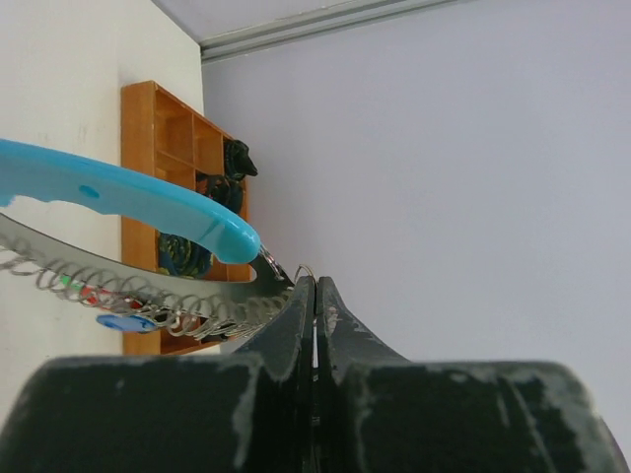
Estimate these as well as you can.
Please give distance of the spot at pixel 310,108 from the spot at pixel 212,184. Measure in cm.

approximately 25 cm

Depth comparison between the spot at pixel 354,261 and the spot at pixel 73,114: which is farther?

the spot at pixel 354,261

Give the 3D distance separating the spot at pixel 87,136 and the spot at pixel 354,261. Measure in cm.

approximately 43 cm

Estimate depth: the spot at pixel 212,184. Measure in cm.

approximately 56 cm

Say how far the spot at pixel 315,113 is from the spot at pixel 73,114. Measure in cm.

approximately 40 cm

